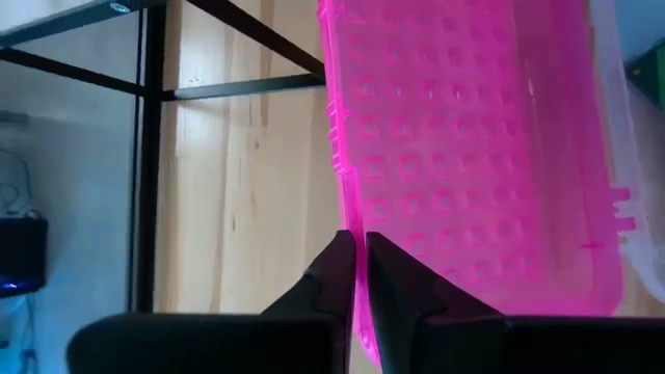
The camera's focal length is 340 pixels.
camera-to-point at (627, 301) distance (centimeters) ... 17.8
farther of the point at (419, 265) and the point at (630, 156) ... point at (630, 156)
the point at (407, 214) compared to the point at (131, 133), nearer ... point at (407, 214)
depth to the point at (198, 166) (centimeters) ... 32.5
the point at (650, 214)–the point at (131, 133) distance (centimeters) ... 41.6
lens-to-point at (650, 214) distance (centimeters) ... 17.7
